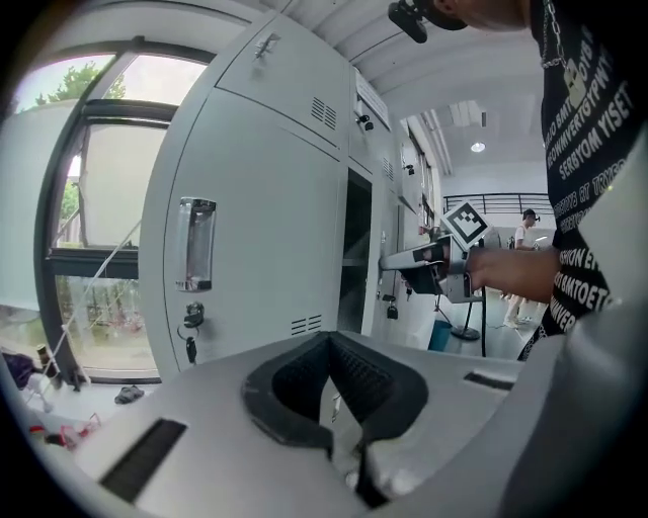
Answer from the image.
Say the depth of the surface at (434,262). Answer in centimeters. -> 22.9 centimeters.
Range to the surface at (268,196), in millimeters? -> I'd say 204 millimeters.
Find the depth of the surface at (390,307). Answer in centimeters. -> The depth is 49.9 centimeters.
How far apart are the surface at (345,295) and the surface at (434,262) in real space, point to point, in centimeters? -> Close to 19.1 centimeters.
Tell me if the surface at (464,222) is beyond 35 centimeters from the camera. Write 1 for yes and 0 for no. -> 0
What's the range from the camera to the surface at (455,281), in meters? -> I'd estimate 0.204 meters.
